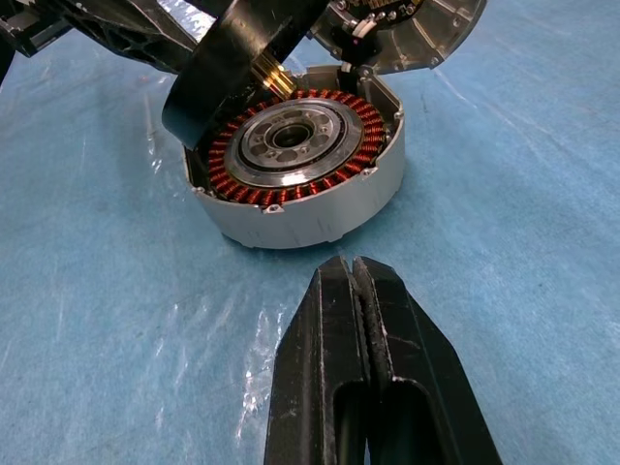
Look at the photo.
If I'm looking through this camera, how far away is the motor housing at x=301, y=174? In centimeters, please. 13.3 cm
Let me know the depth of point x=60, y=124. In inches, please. 9.9 in
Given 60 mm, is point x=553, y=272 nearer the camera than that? no
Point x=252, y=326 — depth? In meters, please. 0.129 m
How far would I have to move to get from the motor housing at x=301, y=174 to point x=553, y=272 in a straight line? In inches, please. 3.5 in
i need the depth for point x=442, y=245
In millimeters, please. 138 mm
